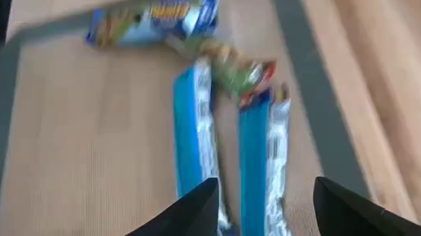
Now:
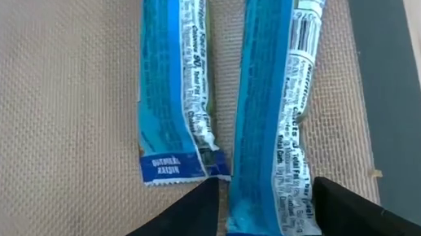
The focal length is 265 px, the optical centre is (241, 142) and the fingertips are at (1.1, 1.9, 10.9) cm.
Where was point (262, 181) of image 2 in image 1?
out of view
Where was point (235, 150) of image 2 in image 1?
[242, 227]
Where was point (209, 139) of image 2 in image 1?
[225, 221]
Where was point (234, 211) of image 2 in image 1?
out of view
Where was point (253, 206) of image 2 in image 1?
out of view
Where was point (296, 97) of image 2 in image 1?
[276, 189]
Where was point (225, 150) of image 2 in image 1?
[236, 226]
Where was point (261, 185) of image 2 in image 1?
out of view
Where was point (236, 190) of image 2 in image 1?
out of view
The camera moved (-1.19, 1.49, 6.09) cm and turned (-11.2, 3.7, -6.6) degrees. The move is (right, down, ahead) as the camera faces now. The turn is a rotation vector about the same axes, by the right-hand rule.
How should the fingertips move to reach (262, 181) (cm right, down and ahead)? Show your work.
Match in image 1: out of view, so can't triangulate
Depth ≈ 9.6 cm
Right of the camera = (x − centre x) × depth ÷ focal length = (262 − 241) × 9.6 ÷ 265 = 0.8 cm
Down from the camera = (y − centre y) × depth ÷ focal length = (181 − 142) × 9.6 ÷ 265 = 1.4 cm
From the fingertips = (right, down, depth) − fingertips = (0.8, 1.4, 9.6) − (1.1, 1.9, 10.9) = (-0.3, -0.5, -1.3) cm
Between the fingers? yes
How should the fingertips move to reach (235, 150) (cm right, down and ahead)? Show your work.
Match in image 1: (242, 227)
Lens distortion: small
With the camera's turn undone = (242, 227) rotated by (11.2, -3.7, 6.6) degrees = (219, 171)
Disparity in y = 171 − 150 = 21 px
Pixels from centre = 171 − 142 = 29 px
Depth = (focal length × move down − pixels from centre × move ahead) ÷ disparity = (265 × 1.49 − 29 × 6.09) ÷ 21 = (394.85 − 176.61) ÷ 21 = 218.24 ÷ 21 = 10.4 cm
Right of the camera = (x − centre x) × depth ÷ focal length = (235 − 241) × 10.4 ÷ 265 = -0.2 cm
Down from the camera = (y − centre y) × depth ÷ focal length = (150 − 142) × 10.4 ÷ 265 = 0.3 cm
From the fingertips = (right, down, depth) − fingertips = (-0.2, 0.3, 10.4) − (1.1, 1.9, 10.9) = (-1.3, -1.6, -0.5) cm
Between the fingers? maybe
